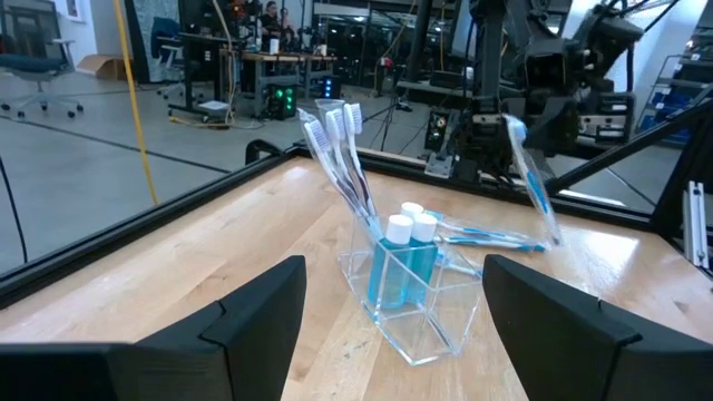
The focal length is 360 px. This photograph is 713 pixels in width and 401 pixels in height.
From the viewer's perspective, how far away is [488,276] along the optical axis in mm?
103

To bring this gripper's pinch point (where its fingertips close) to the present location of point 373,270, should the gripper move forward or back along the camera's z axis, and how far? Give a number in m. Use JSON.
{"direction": "forward", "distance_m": 0.243}

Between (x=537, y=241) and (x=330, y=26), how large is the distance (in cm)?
398.7

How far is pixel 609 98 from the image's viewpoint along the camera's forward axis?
0.382 metres

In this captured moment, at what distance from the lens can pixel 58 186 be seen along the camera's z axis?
205.8 centimetres

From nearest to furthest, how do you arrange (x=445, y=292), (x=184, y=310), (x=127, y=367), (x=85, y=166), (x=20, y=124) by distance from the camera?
(x=127, y=367), (x=184, y=310), (x=445, y=292), (x=85, y=166), (x=20, y=124)

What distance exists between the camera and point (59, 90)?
3967mm

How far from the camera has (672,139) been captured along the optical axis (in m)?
0.579

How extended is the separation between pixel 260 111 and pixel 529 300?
3.876 meters

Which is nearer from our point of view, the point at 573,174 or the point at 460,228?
the point at 460,228

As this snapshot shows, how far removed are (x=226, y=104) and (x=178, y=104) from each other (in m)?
0.693

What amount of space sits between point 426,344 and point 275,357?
273 mm

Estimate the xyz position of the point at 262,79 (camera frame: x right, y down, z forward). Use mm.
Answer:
(-966, -1238, 3572)

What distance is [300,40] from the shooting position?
11.807ft

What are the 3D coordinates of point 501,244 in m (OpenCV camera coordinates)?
(0.199, 0.056, 0.503)

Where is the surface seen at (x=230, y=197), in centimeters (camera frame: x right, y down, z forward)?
(-19.6, -1.0, 54.4)

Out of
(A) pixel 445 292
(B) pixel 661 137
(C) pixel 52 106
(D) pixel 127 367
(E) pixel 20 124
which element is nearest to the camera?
(D) pixel 127 367

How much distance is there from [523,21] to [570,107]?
9.04 inches

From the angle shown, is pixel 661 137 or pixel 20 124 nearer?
pixel 661 137

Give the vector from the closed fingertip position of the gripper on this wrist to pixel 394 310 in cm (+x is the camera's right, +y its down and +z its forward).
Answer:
(2.5, 8.7, 25.3)

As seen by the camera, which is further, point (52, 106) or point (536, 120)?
point (52, 106)

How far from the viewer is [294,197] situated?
570mm

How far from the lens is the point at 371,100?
373.3cm

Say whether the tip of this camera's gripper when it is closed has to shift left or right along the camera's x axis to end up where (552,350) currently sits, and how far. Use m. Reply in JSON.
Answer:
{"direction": "right", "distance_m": 0.029}

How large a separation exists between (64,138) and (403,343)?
3453mm

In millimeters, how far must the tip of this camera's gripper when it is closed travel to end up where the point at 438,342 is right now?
251

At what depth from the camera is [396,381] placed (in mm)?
286
